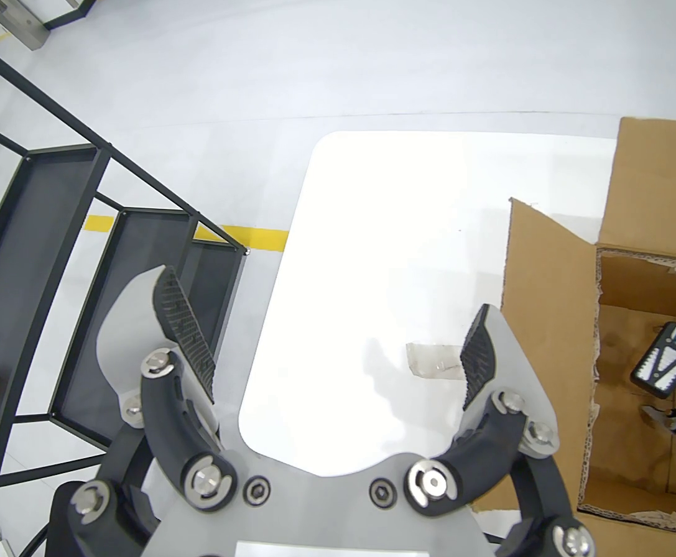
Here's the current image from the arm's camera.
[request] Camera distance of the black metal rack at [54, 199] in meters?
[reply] 0.67
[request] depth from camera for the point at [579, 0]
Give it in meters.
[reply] 1.31
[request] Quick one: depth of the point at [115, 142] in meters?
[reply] 1.72
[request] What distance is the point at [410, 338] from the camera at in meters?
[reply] 0.45
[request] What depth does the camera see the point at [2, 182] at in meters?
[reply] 1.94
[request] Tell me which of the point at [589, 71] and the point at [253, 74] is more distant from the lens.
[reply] point at [253, 74]
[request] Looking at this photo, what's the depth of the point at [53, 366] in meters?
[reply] 1.35
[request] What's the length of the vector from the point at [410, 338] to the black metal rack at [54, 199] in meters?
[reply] 0.89
